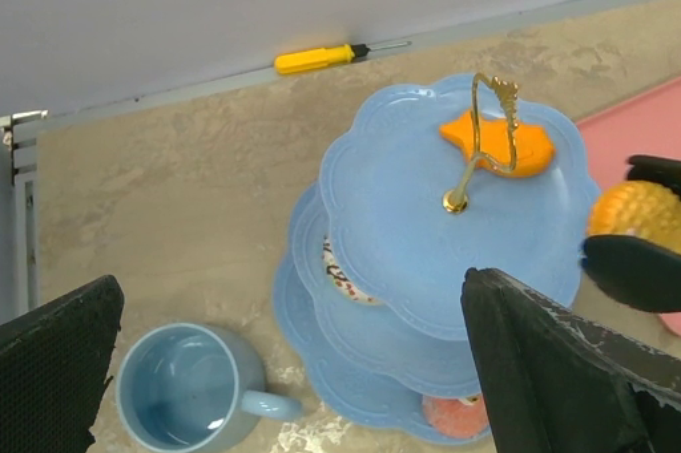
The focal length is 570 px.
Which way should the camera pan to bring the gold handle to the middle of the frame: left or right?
right
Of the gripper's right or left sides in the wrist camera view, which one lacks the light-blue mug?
right
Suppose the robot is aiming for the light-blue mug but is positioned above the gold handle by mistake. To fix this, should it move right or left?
left
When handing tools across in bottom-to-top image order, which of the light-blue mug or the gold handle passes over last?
the gold handle
